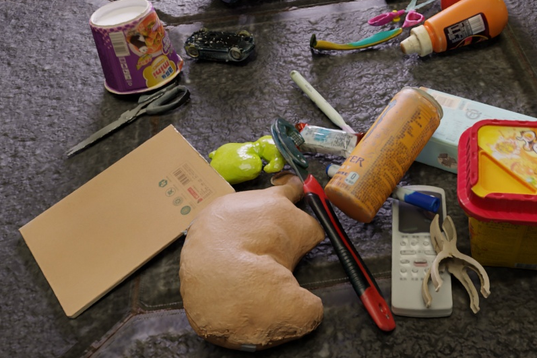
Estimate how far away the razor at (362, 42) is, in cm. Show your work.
Edges: (310, 40), (400, 34)
True size across the line of sight ≈ 12.8 cm
Size in pixels = sqrt((400 - 310)^2 + (40 - 34)^2) = 90 px
Focal length ≈ 620 px
Distance from the camera = focal length * true size / size in pixels = 620 * 12.8 / 90 = 88.2 cm
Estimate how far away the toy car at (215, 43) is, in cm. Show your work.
Edges: (184, 43), (254, 47)
True size across the line of sight ≈ 10.0 cm
Size in pixels = sqrt((254 - 184)^2 + (47 - 43)^2) = 70 px
Distance from the camera = focal length * true size / size in pixels = 620 * 10.0 / 70 = 88.6 cm
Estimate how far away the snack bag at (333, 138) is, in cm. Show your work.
Edges: (294, 125), (361, 137)
True size across the line of sight ≈ 8.0 cm
Size in pixels = sqrt((361 - 294)^2 + (137 - 125)^2) = 68 px
Distance from the camera = focal length * true size / size in pixels = 620 * 8.0 / 68 = 72.9 cm
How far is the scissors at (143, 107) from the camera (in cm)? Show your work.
Edges: (66, 152), (189, 95)
True size across the line of sight ≈ 18.0 cm
Size in pixels = sqrt((189 - 66)^2 + (152 - 95)^2) = 136 px
Distance from the camera = focal length * true size / size in pixels = 620 * 18.0 / 136 = 82.1 cm
